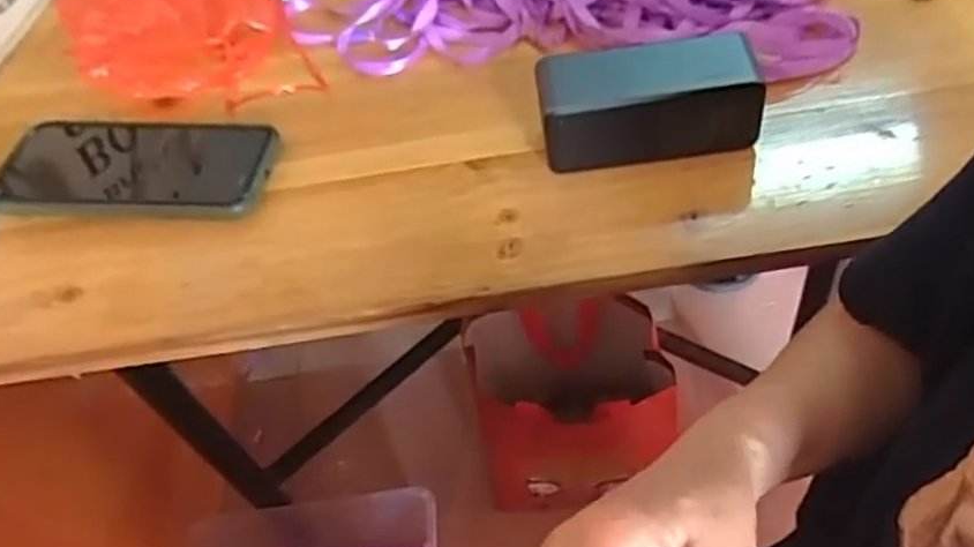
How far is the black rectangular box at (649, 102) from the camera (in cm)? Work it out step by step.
Edges: (541, 116), (765, 87)
Real size: about 13.6 cm
Size in the image = sqrt((765 - 541)^2 + (116 - 87)^2) = 226 px
Focal length: about 830 px
Distance = focal length * real size / size in the image = 830 * 13.6 / 226 = 49.9 cm
